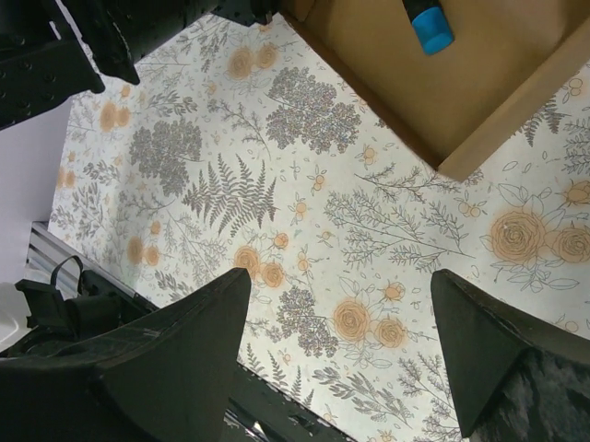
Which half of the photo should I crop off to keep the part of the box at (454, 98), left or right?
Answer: Left.
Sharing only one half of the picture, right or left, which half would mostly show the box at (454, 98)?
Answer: Right.
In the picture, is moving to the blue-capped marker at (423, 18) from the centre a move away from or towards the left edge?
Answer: Away from.
